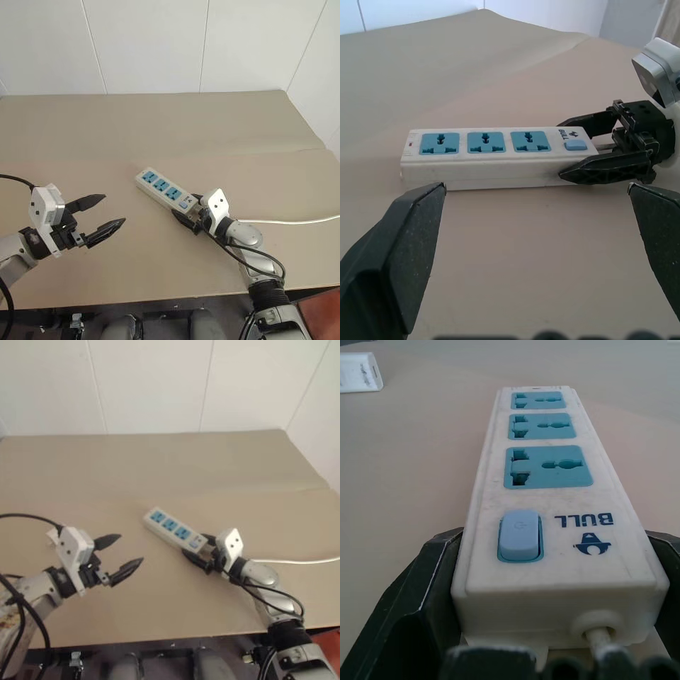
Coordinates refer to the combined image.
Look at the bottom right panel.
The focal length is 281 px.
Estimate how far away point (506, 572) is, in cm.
6.9
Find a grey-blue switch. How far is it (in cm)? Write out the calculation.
Pixel: (520, 534)
Edges: (499, 536), (541, 536)
Apparent size = 541 - 499 = 42 px
Real size: about 1.1 cm
Depth = focal length * real size / apparent size = 281 * 1.1 / 42 = 7.4 cm
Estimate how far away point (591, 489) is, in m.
0.09
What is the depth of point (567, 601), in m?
0.07
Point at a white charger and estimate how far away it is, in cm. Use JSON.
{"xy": [353, 373], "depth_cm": 30.6}
